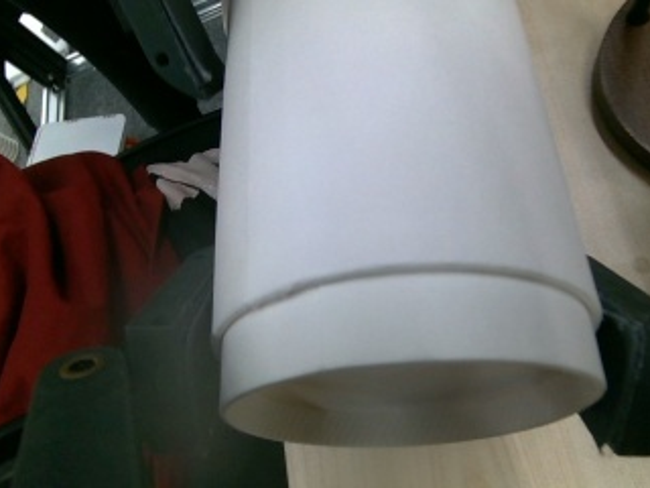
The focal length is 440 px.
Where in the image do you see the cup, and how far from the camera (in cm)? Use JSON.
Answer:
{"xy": [382, 204], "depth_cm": 5.3}

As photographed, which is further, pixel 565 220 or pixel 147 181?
pixel 147 181

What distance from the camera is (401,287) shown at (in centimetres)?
4.9

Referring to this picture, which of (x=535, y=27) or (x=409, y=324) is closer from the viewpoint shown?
(x=409, y=324)

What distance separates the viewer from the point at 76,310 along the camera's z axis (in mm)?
232

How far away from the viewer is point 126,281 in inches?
10.67

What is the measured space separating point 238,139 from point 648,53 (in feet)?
0.601

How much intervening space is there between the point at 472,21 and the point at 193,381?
0.070 meters

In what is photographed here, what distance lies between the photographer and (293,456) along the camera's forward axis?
17.9cm

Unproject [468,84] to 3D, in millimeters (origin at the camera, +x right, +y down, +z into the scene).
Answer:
(20, -22, 61)

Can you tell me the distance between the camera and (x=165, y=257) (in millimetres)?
308

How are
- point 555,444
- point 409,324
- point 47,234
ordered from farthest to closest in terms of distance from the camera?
point 47,234, point 555,444, point 409,324

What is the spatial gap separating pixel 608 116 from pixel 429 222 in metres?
0.165

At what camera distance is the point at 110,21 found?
377 mm

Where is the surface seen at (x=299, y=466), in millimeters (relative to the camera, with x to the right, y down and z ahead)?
(-10, 90, 177)

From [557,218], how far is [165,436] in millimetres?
66

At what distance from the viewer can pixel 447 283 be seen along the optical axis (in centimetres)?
4.9

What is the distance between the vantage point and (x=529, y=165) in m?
0.060
